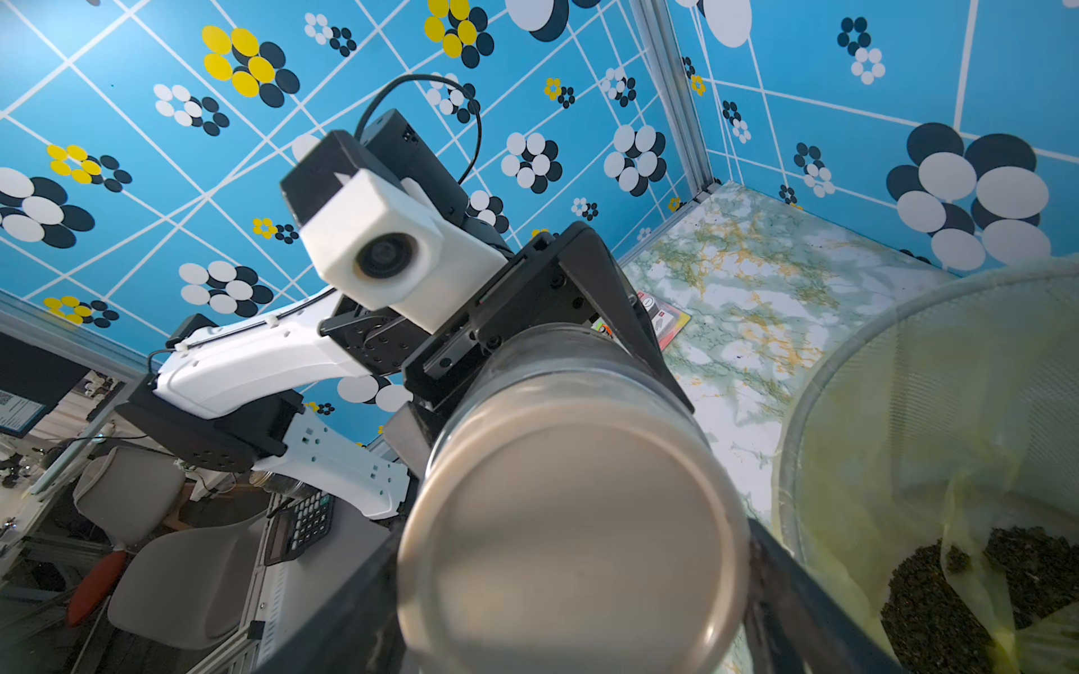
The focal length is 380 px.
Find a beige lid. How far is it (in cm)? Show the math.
Location: (511, 553)
Endpoints: (407, 522), (746, 522)
Size in the image = 746 - 407 = 339 px
Actual size: about 6.8 cm
Distance = focal length * actual size / size in the image = 380 * 6.8 / 339 = 7.6 cm
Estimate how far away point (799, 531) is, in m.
0.188
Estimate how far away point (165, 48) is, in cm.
48.5
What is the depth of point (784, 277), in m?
0.583
